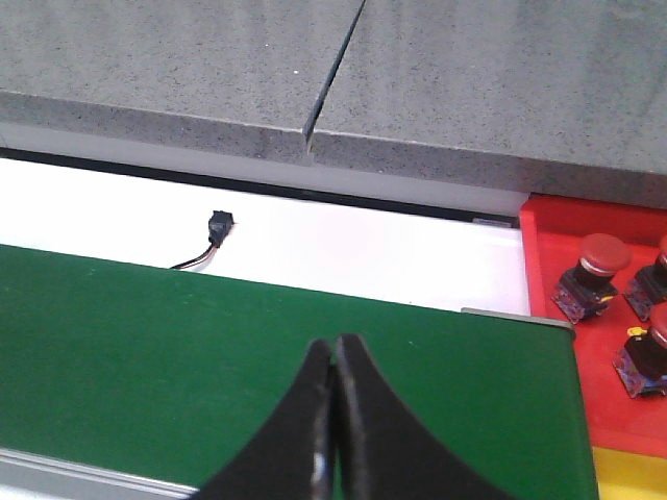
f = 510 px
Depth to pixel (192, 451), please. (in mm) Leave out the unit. 299
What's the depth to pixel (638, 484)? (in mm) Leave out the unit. 348
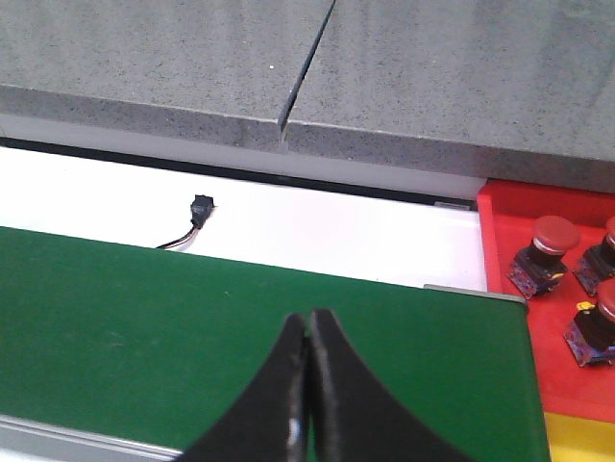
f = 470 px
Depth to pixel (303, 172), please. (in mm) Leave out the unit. 549
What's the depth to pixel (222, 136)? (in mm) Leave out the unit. 511
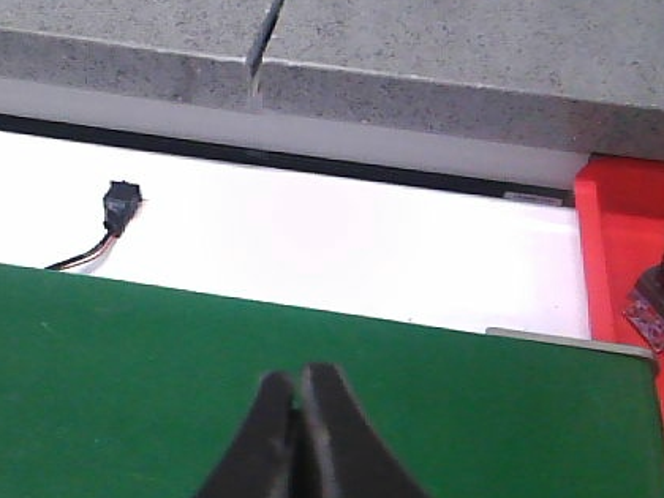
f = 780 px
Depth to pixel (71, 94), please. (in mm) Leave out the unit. 536
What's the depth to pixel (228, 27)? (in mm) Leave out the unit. 501
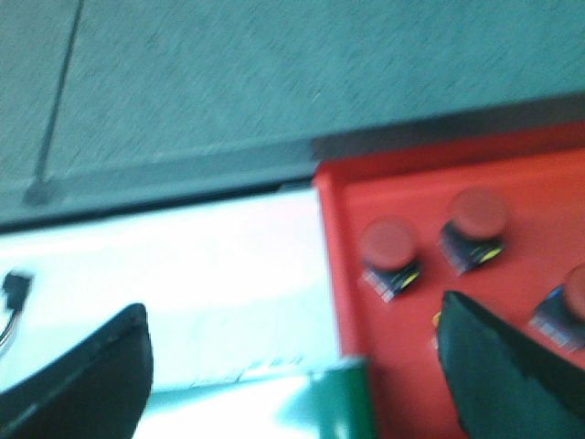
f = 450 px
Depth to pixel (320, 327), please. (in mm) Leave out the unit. 361
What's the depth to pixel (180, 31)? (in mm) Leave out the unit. 416
